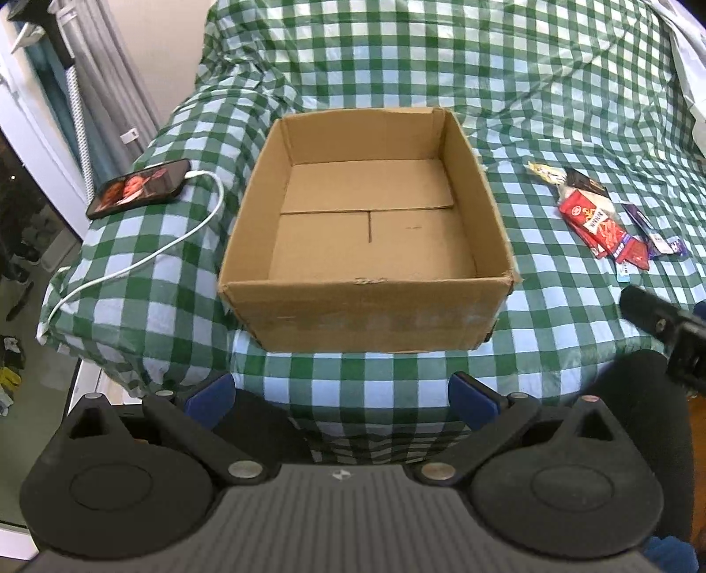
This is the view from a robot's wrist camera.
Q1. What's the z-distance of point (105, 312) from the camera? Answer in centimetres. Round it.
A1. 26 centimetres

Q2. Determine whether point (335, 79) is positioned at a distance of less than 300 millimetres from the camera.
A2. No

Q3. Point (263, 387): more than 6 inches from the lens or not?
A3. Yes

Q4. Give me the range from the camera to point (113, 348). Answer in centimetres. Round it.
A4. 26 centimetres

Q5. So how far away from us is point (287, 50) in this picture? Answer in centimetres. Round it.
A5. 56 centimetres

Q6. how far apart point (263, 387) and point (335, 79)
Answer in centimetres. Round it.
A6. 63 centimetres

